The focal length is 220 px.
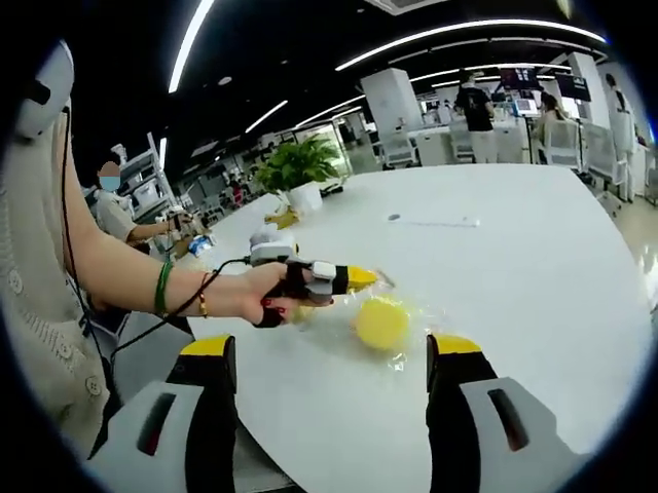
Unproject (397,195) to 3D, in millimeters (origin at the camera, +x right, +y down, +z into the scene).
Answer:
(251, -179, 773)

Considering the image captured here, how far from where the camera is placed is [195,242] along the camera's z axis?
3.629 feet

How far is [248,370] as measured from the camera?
30.2cm

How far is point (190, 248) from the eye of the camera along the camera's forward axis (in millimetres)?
1104

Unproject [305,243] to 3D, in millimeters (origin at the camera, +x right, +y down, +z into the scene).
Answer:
(-76, 2, 675)

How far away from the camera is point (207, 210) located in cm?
513.9

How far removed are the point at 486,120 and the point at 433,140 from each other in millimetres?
914

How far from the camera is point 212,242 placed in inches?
45.17

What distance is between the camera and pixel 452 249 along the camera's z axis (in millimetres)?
395

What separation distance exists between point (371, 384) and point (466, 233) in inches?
14.82

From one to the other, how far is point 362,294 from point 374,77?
5664mm

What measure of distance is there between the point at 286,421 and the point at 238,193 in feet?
19.567

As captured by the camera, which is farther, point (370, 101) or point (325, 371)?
point (370, 101)

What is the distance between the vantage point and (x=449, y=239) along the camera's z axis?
0.427 metres

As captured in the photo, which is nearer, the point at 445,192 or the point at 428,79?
the point at 445,192

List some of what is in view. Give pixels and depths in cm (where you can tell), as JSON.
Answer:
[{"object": "clear plastic bag", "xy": [381, 321]}, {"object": "white table", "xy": [494, 257], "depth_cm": 32.2}]

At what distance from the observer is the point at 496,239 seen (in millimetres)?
357

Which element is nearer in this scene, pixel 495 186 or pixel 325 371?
pixel 325 371
